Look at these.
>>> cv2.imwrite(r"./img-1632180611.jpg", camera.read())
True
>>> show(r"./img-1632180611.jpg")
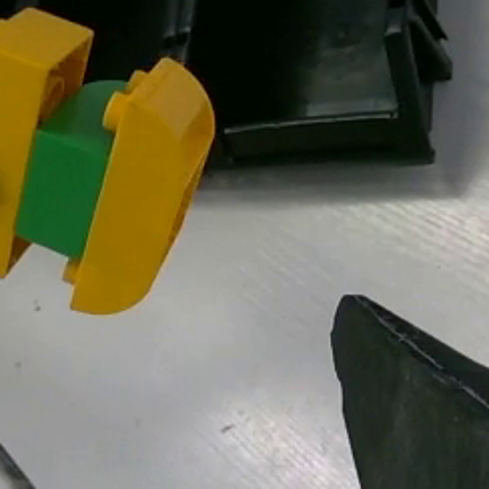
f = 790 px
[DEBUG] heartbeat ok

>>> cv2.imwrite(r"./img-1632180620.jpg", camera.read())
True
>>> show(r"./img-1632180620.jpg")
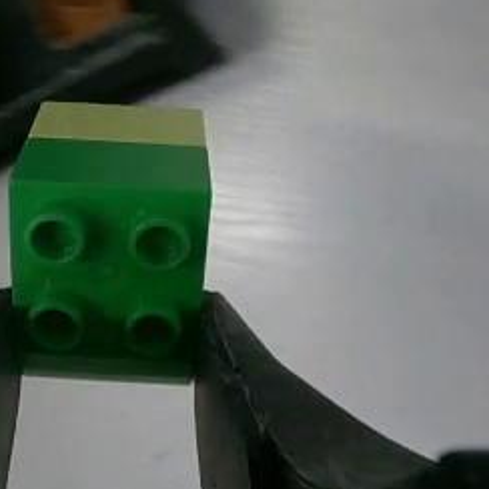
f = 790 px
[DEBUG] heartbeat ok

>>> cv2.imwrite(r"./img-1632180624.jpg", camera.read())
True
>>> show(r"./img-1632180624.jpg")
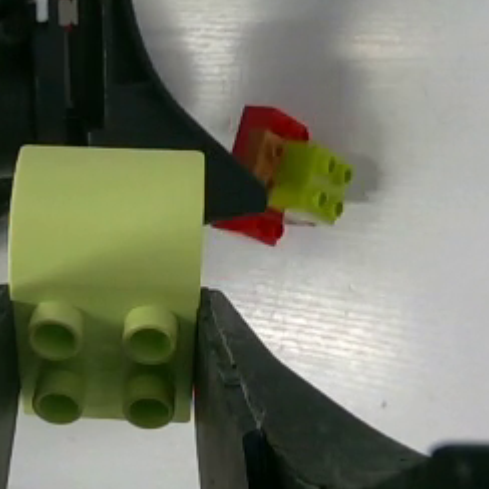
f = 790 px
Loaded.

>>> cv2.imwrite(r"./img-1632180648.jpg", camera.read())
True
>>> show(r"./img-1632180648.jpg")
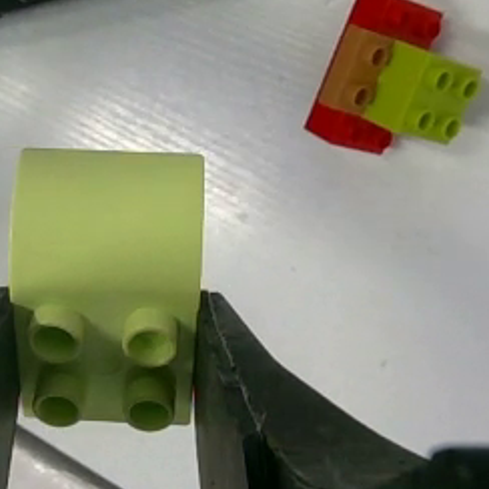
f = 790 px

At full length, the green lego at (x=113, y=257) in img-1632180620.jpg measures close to 4.8 cm.
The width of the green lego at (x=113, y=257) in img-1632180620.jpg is 3.2 cm.
